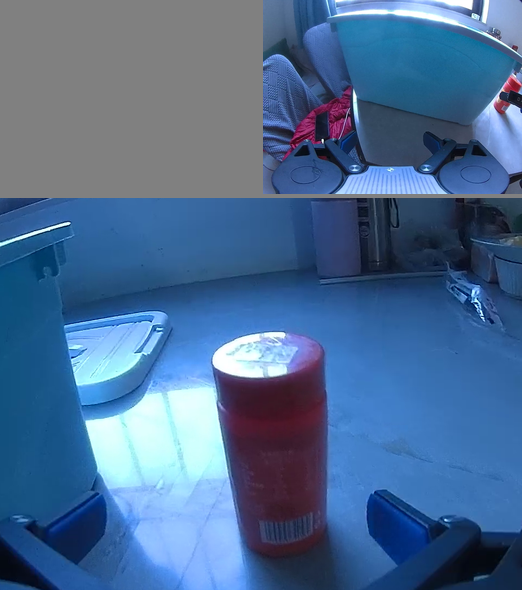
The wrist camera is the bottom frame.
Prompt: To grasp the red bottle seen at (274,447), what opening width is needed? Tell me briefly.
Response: Close to 46 millimetres.

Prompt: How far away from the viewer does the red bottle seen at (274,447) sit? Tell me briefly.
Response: Roughly 168 millimetres from the viewpoint.

